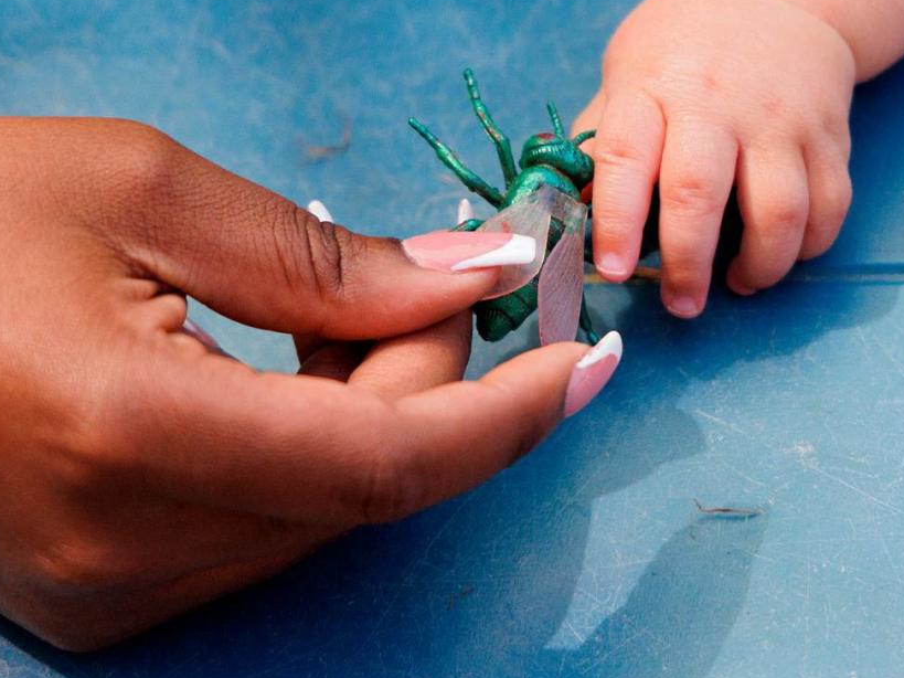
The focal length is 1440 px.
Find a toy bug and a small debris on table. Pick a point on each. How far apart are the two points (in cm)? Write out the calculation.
Toy bug: at (534, 218), depth ≈ 22.4 cm
Small debris on table: at (727, 510), depth ≈ 22.7 cm
Offset across the image ≈ 5.5 cm
Depth offset = 22.7 - 22.4 = 0.3 cm
Distance = √(offset across the image² + depth offset²) = √(5.5² + 0.3²) = 5.5 cm
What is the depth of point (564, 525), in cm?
22.6
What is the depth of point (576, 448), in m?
0.234
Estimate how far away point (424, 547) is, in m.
0.225
